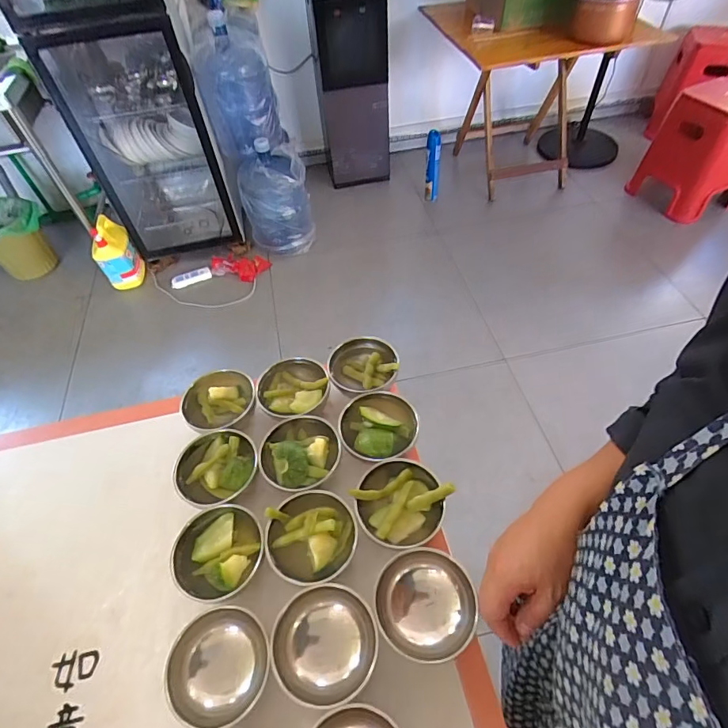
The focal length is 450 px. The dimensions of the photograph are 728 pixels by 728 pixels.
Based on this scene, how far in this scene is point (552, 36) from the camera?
1350mm

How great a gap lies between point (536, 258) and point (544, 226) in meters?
0.202

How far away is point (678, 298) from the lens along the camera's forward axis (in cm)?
165.9

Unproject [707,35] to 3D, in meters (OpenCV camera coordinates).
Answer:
(1.509, -1.447, 1.988)

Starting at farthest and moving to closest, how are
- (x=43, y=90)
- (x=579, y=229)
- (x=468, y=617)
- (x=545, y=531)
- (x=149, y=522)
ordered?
(x=579, y=229) → (x=43, y=90) → (x=149, y=522) → (x=468, y=617) → (x=545, y=531)

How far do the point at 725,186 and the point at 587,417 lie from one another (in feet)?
3.985

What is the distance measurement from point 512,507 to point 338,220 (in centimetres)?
136.0

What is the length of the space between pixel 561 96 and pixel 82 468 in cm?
246.1

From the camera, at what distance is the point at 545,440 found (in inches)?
55.02

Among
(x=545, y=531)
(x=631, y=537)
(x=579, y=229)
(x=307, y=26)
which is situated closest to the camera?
(x=631, y=537)

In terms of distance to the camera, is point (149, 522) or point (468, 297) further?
point (468, 297)

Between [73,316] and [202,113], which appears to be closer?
[202,113]

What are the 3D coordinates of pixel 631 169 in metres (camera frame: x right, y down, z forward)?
(1.235, -0.895, 2.083)

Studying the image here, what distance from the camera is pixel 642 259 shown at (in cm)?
187.3

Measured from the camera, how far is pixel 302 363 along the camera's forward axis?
27.64 inches

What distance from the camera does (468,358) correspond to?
159.9 centimetres

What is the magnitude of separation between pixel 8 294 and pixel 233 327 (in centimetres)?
89.1

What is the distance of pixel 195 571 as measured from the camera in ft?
1.740

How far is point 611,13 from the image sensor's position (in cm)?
132.3

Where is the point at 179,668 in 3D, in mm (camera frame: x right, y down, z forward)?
(-186, 306, 454)

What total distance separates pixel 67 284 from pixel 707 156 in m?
2.500

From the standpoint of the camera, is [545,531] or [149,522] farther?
[149,522]

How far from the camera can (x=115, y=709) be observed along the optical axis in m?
0.480
